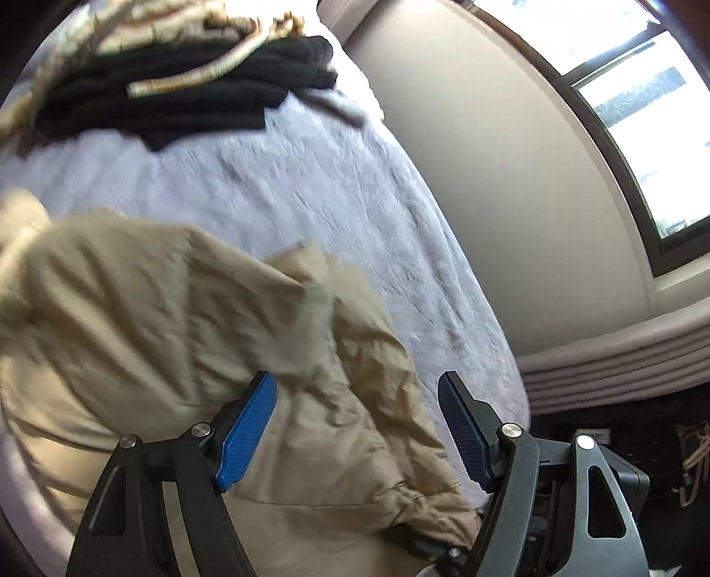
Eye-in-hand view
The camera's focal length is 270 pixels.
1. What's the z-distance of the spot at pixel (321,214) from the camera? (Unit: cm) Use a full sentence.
The distance between the lens and the spot at pixel (321,214) is 31.9 cm.
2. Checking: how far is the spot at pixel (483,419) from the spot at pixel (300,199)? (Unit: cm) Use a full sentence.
The distance from the spot at pixel (483,419) to the spot at pixel (300,199) is 30.4 cm.
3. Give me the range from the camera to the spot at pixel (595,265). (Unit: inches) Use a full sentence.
Seen from the camera, the spot at pixel (595,265) lies at a depth of 24.1 in.
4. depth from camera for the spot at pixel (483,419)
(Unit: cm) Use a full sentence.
In camera coordinates, the spot at pixel (483,419) has a depth of 8.0 cm.
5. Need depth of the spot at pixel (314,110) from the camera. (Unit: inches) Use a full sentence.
The spot at pixel (314,110) lies at roughly 14.3 in from the camera.
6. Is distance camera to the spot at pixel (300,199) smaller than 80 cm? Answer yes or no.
Yes
